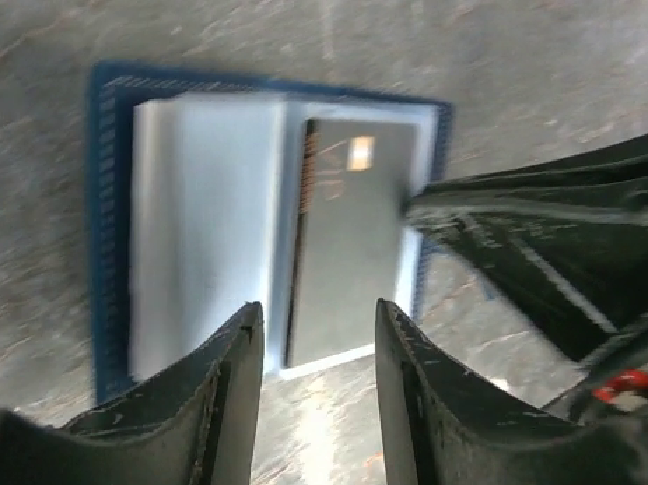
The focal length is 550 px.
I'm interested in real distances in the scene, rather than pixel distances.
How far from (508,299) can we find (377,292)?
51mm

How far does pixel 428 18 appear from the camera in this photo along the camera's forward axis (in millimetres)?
203

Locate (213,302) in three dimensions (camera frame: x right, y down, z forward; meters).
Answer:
(-0.036, 0.020, 0.179)

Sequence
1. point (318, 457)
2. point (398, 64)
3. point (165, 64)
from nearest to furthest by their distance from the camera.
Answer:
point (165, 64), point (398, 64), point (318, 457)

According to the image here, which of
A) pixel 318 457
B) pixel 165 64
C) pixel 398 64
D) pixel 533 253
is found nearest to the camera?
pixel 165 64

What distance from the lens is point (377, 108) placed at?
0.651 feet

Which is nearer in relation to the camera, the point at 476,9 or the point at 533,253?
the point at 533,253

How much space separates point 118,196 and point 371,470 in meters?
0.184

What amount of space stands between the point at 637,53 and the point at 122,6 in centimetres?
28.0

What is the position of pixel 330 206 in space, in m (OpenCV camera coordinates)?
(0.002, -0.013, 0.191)

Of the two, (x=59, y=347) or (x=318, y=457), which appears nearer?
(x=59, y=347)

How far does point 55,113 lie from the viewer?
0.139 meters

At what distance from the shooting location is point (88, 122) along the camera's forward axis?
0.144 metres

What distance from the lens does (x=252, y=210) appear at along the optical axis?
17.7cm

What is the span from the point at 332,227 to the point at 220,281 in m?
0.044

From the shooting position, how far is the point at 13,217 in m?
0.140

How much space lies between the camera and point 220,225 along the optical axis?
0.564 ft

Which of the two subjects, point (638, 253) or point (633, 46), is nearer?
point (638, 253)

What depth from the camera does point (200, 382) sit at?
0.090 meters

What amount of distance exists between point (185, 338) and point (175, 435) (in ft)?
0.389

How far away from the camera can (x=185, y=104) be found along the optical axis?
155 millimetres

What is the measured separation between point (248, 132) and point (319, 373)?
10.5 centimetres

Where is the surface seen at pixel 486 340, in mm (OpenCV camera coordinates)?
(87, 52, 292)
